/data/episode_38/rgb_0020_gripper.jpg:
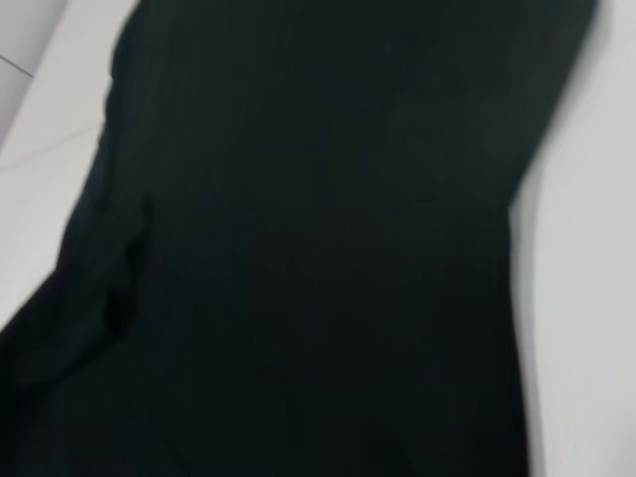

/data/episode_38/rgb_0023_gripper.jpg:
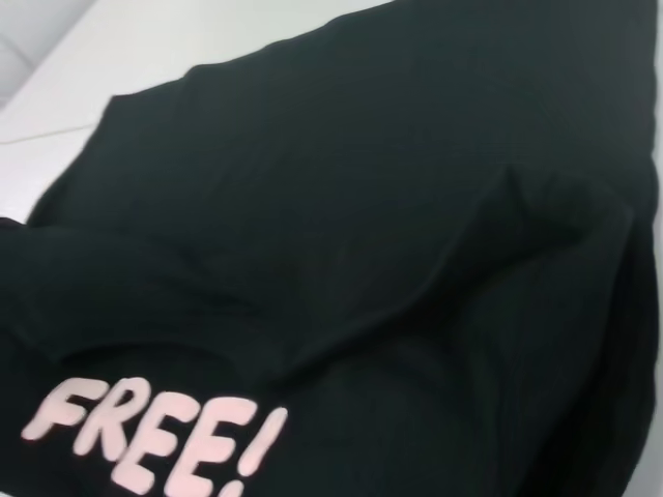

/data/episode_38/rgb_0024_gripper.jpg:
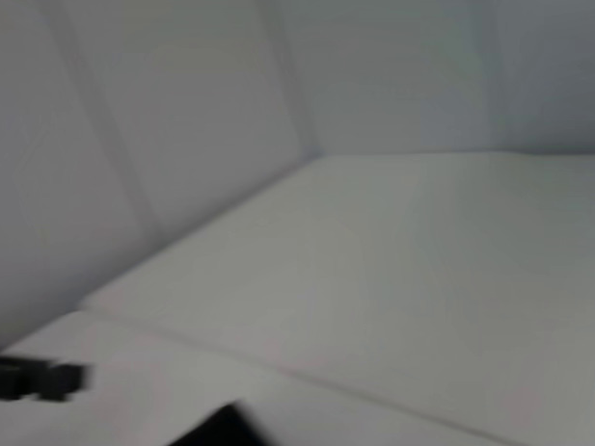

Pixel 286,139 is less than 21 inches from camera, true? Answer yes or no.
no
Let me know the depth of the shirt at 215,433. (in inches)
18.8
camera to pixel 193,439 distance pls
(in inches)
18.7
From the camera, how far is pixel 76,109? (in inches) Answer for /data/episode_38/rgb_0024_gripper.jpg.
33.5
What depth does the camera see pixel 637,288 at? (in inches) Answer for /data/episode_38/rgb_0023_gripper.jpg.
10.3
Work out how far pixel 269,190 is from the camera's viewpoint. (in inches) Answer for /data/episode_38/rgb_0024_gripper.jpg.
41.8
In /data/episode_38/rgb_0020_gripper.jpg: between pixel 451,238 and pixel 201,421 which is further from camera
pixel 201,421
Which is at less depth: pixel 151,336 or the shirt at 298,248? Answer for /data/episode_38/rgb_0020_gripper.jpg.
shirt at 298,248
